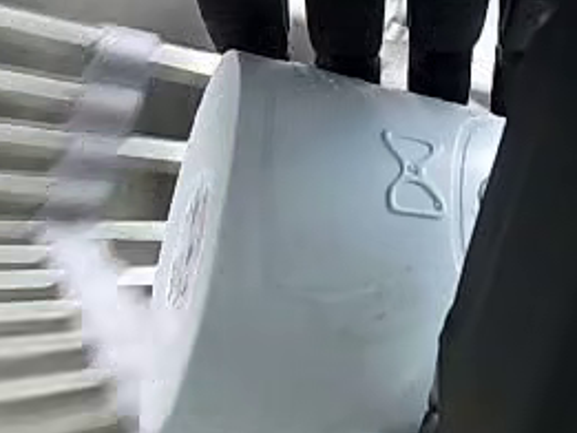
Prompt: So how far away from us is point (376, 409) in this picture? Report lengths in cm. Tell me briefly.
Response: From the lens, point (376, 409) is about 10.0cm away.

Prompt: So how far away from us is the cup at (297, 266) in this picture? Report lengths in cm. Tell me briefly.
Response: From the lens, the cup at (297, 266) is about 9.9cm away.

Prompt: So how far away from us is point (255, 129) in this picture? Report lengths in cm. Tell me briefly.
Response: From the lens, point (255, 129) is about 10.4cm away.

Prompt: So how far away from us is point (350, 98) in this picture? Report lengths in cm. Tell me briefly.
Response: From the lens, point (350, 98) is about 11.2cm away.

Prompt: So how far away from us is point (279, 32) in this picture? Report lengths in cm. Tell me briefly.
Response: From the lens, point (279, 32) is about 12.6cm away.

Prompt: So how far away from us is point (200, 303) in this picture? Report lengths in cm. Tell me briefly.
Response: From the lens, point (200, 303) is about 9.8cm away.

